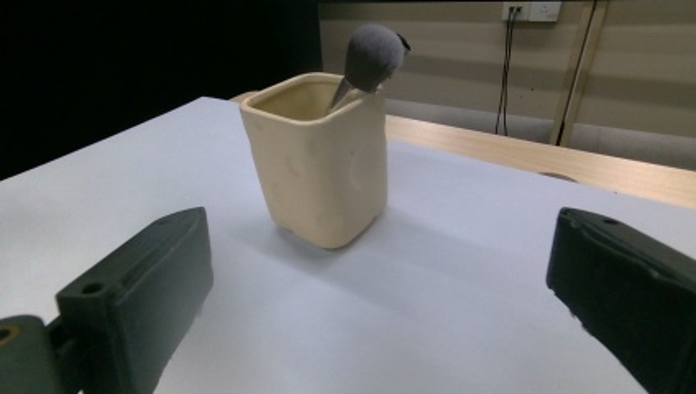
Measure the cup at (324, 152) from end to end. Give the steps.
Physical span ~ 13.7 cm
Edges: (303, 74), (348, 242)
Span in the image = sqrt((348 - 303)**2 + (242 - 74)**2) = 174 px
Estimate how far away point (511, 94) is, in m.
1.345
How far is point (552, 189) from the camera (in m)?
0.308
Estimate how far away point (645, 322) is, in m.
0.067
